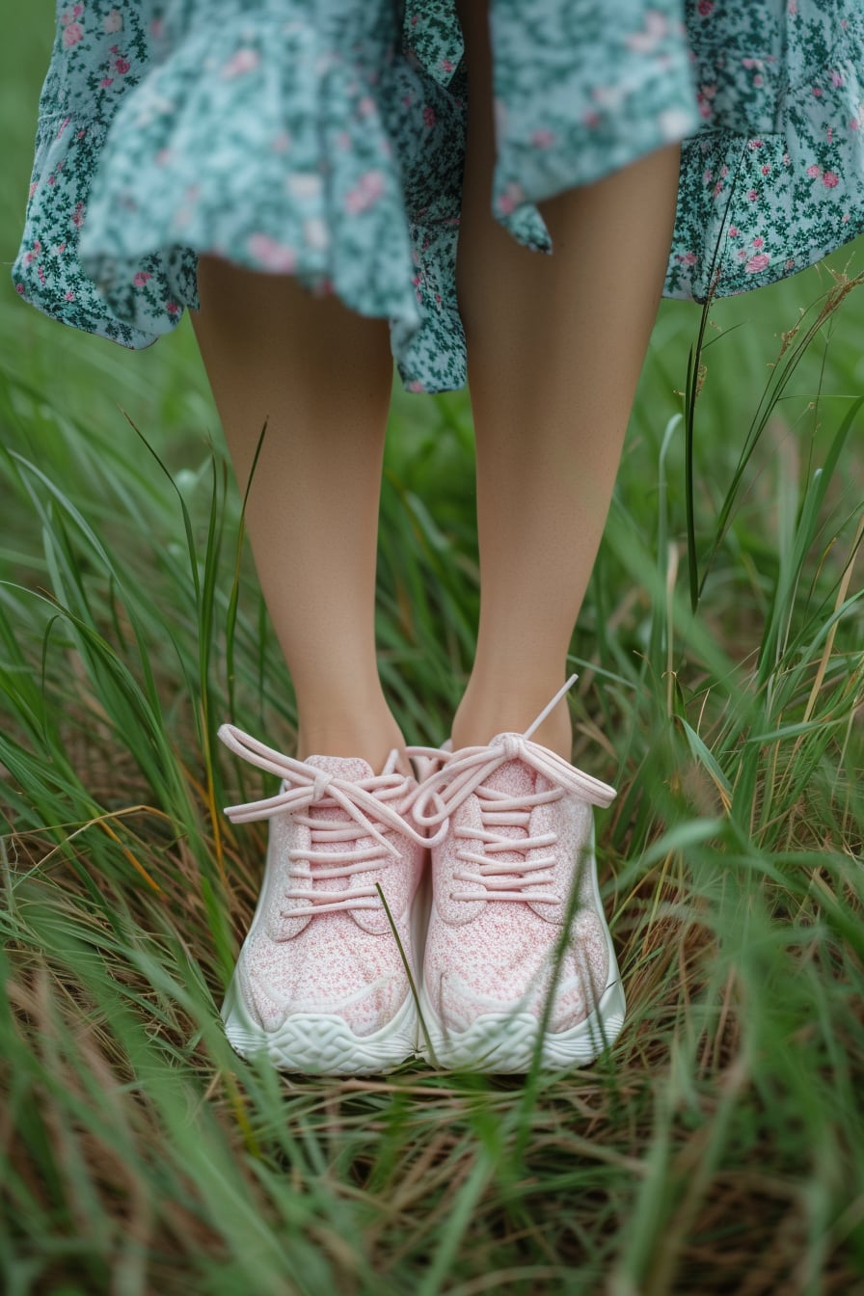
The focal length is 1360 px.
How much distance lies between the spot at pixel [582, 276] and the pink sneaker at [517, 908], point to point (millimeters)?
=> Best guess: 317 mm.
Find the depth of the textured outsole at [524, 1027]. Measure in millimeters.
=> About 638 mm from the camera.
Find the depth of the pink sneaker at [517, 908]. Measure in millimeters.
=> 698 mm.
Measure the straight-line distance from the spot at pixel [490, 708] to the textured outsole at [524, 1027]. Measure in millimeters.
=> approx 172 mm
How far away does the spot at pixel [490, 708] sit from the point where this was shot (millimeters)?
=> It's 728 mm away.
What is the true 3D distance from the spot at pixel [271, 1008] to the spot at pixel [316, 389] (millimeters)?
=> The distance is about 309 mm.
